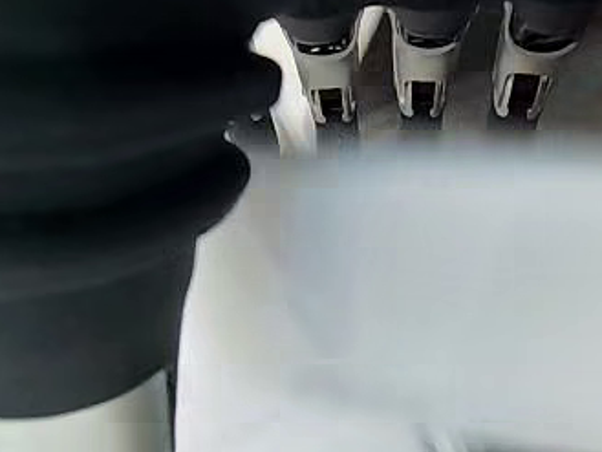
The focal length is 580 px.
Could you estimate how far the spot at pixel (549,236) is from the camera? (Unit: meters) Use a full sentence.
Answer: From the lens, the spot at pixel (549,236) is about 0.084 meters away.
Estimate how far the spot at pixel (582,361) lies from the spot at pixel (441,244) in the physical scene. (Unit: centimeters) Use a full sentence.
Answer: The direct distance between the spot at pixel (441,244) and the spot at pixel (582,361) works out to 3.2 centimeters.
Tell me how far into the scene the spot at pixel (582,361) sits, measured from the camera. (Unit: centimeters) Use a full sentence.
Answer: The spot at pixel (582,361) is at a depth of 9.1 centimeters.
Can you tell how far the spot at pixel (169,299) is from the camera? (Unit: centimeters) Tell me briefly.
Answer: The spot at pixel (169,299) sits 6.9 centimeters from the camera.
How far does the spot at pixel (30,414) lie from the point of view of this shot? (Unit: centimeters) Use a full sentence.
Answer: The camera is separated from the spot at pixel (30,414) by 6.7 centimeters.
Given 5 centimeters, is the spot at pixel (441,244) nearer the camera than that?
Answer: No
